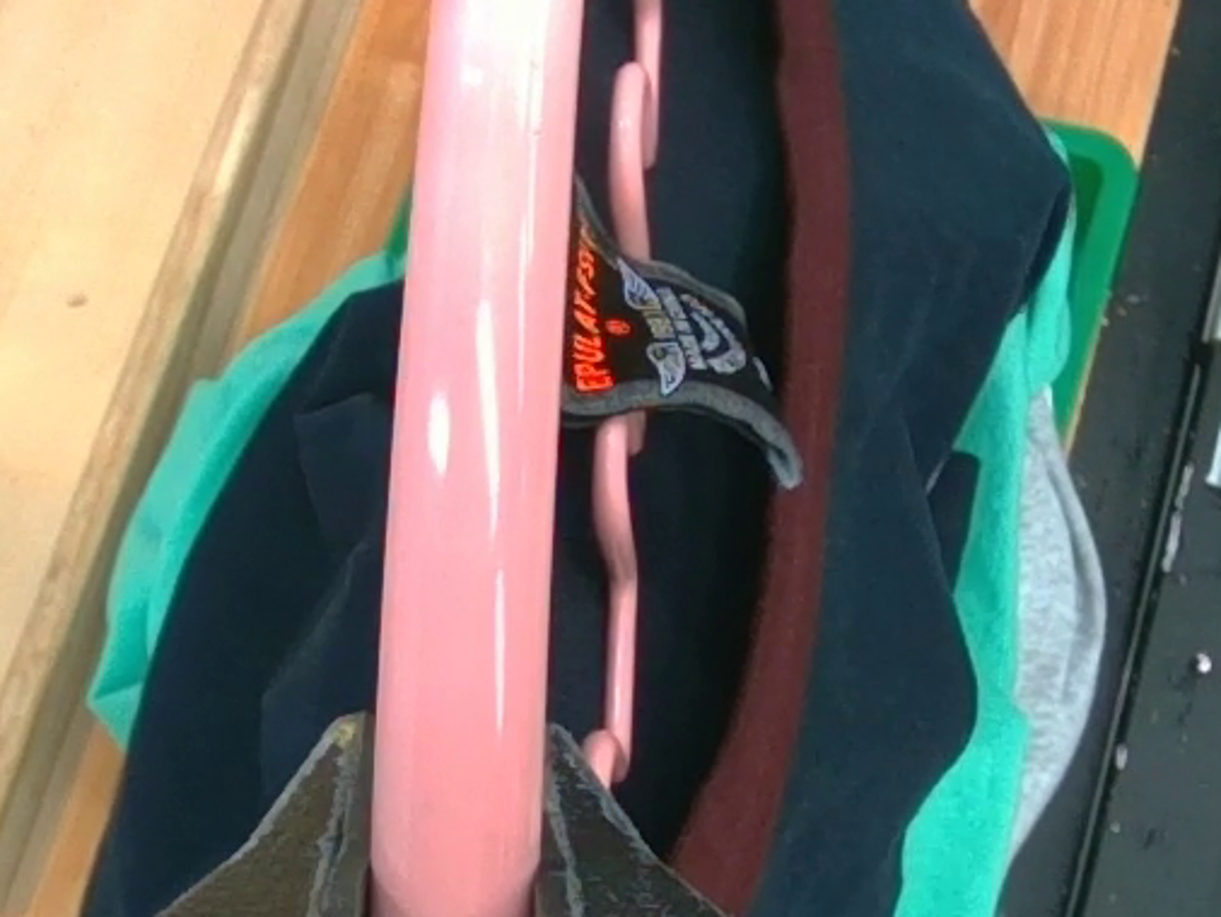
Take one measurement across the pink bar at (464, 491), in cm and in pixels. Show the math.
True size ≈ 1.1 cm
Edge pixels: (386, 487), (552, 496)
Apparent size = √((552 - 386)² + (496 - 487)²) = 166 px
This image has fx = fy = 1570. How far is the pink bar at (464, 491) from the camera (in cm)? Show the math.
Distance = focal length · true size / apparent size = 1570 · 1.1 / 166 = 10.4 cm
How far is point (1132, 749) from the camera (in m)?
0.545
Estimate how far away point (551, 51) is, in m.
0.116
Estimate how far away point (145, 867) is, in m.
0.416
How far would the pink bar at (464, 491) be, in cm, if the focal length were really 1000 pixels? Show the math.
Distance = focal length · true size / apparent size = 1000 · 1.1 / 166 = 6.6 cm
